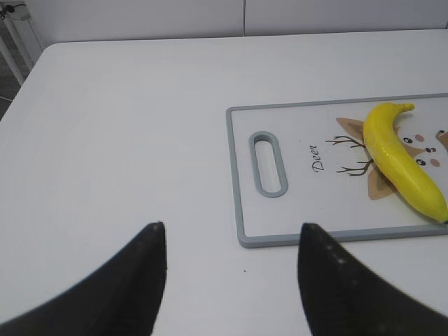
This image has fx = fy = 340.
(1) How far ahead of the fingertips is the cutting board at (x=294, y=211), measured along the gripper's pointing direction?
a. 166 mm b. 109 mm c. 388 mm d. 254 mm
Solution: d.
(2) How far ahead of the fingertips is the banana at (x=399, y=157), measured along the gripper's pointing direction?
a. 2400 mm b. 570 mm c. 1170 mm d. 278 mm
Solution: d.
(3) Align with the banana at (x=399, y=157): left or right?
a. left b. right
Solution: b.
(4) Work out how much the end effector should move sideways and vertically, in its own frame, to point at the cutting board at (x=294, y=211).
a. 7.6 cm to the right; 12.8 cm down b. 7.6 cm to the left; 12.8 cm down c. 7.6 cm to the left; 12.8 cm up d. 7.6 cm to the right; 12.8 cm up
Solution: a.
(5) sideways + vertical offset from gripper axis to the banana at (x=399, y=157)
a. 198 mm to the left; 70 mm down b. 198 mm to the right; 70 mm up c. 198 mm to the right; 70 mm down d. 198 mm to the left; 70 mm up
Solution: c.
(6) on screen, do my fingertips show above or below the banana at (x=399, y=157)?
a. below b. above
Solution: a.
